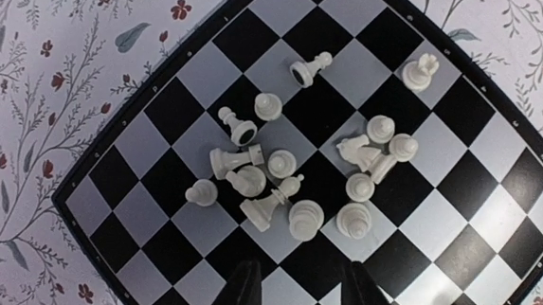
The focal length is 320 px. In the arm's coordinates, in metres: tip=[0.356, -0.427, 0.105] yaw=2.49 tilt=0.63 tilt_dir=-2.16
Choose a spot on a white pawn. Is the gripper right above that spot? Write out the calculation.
White pawn: at (304, 72)
Spot straight below the gripper: (309, 231)
Offset right in the picture ~ -0.001 m
Offset up in the picture ~ 0.086 m
Picture right, in the arm's axes = (cos(yaw), sin(yaw)) = (cos(2.49), sin(2.49)) = (-0.795, 0.606)
Picture up, in the arm's axes = (-sin(yaw), cos(yaw)) = (-0.606, -0.795)
Move = offset right * picture right + offset up * picture up = -0.001 * (-0.795, 0.606) + 0.086 * (-0.606, -0.795) = (-0.051, -0.069) m
Target = tip + move = (0.356, -0.427) + (-0.051, -0.069) = (0.305, -0.496) m
Length of the move = sqrt((-0.051)**2 + (-0.069)**2) = 0.086 m
Lined up (within 0.02 m)? 0.086 >= 0.02, so no
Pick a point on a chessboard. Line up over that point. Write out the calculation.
Chessboard: at (477, 215)
Spot straight below the gripper: (309, 231)
Offset right in the picture ~ 0.101 m
Offset up in the picture ~ 0.003 m
Picture right, in the arm's axes = (cos(yaw), sin(yaw)) = (cos(2.49), sin(2.49)) = (-0.795, 0.606)
Picture up, in the arm's axes = (-sin(yaw), cos(yaw)) = (-0.606, -0.795)
Move = offset right * picture right + offset up * picture up = 0.101 * (-0.795, 0.606) + 0.003 * (-0.606, -0.795) = (-0.082, 0.059) m
Target = tip + move = (0.356, -0.427) + (-0.082, 0.059) = (0.274, -0.368) m
Length of the move = sqrt((-0.082)**2 + 0.059**2) = 0.101 m
Lined up already (within 0.02 m)? 0.101 >= 0.02, so no
